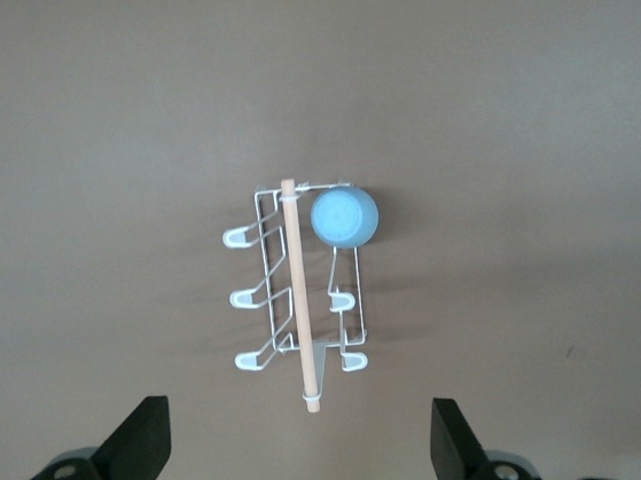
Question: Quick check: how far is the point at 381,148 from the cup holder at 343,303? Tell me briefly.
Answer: Close to 23.7 centimeters.

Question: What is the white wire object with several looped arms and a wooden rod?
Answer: A cup rack.

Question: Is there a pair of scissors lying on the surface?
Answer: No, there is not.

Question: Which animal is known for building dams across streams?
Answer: The beaver.

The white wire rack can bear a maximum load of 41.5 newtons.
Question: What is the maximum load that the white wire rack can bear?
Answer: The white wire rack can bear a maximum load of 41.5 newtons.

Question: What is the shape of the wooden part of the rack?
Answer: It is a long, straight, thin rod.

